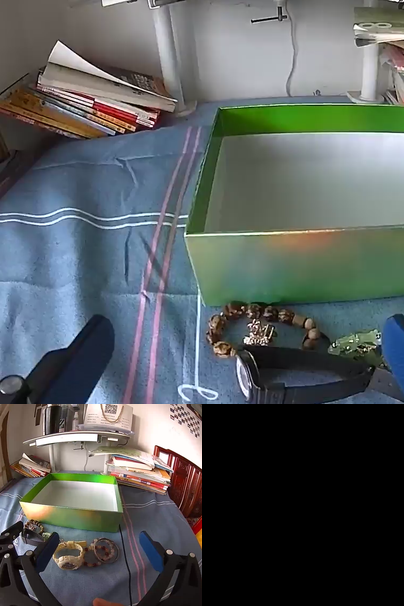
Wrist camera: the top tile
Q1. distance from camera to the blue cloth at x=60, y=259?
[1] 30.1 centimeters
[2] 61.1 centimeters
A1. 1

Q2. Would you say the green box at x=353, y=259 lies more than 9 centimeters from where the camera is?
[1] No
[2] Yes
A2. 2

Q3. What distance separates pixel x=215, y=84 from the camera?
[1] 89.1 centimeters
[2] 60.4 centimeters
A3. 2

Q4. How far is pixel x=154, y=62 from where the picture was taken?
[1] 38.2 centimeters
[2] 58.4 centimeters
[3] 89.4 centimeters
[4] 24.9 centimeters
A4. 2

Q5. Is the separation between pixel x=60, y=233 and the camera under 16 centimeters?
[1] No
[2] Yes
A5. 1

